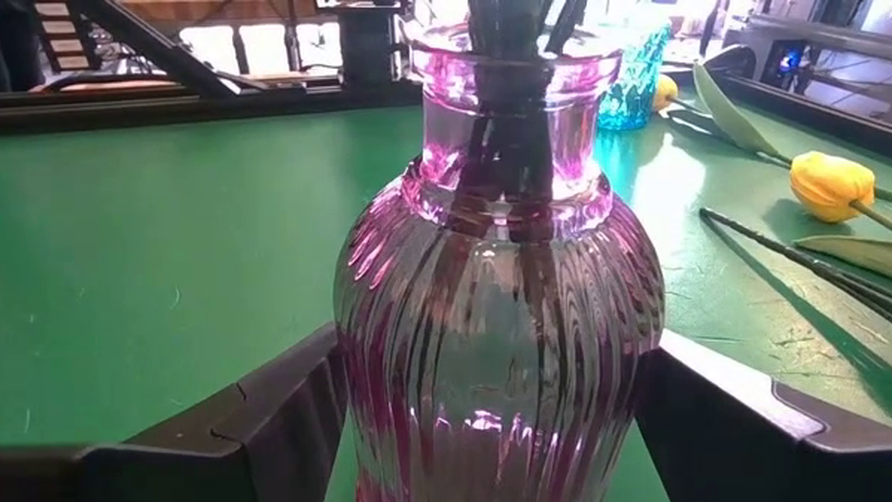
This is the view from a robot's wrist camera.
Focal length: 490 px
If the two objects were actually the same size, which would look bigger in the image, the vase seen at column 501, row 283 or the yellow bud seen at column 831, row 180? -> the vase
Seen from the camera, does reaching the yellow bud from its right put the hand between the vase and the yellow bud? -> no
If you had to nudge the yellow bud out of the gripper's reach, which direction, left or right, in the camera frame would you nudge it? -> right
